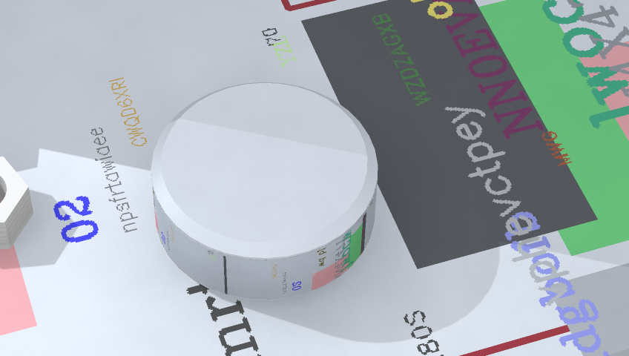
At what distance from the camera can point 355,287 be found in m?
0.638

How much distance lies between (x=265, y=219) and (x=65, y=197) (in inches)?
3.69

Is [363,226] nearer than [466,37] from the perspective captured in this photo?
Yes

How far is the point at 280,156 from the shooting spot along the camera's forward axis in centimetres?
63.2

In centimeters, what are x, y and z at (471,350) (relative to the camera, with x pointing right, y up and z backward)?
(5.8, -6.3, -62.1)

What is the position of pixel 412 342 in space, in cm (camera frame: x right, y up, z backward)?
(3.6, -6.1, -62.3)

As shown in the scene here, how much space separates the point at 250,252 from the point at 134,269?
5.7 cm

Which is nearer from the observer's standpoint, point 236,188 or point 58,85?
point 236,188

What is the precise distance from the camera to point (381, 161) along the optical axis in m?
0.677

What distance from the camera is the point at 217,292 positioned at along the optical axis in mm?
636

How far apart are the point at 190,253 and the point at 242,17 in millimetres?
143

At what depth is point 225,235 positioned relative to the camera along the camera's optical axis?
60.9 cm

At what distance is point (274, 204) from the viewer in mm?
618

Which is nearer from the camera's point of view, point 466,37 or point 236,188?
point 236,188

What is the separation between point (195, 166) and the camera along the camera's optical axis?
0.628m

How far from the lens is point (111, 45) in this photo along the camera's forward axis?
2.342 feet

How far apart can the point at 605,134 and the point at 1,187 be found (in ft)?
0.797

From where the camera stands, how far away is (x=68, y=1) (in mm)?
730

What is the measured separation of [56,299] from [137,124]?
0.294 feet

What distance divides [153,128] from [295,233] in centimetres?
10.4

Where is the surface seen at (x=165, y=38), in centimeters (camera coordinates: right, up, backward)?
(-6.3, 5.9, -71.7)
